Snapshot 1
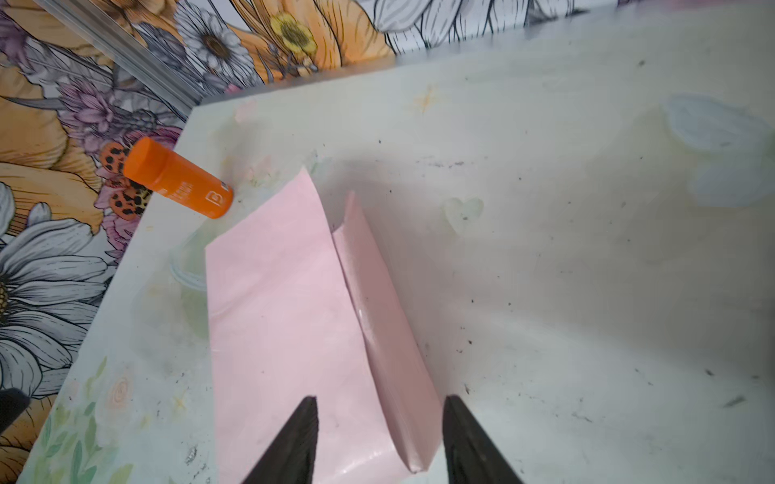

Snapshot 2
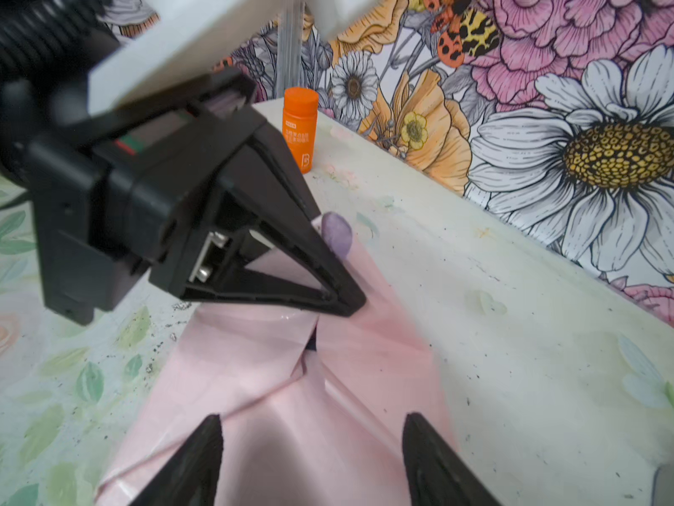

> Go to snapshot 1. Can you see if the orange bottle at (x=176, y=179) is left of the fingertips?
Yes
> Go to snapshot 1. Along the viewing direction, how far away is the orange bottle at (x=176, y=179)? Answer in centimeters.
33.3 cm from the camera.
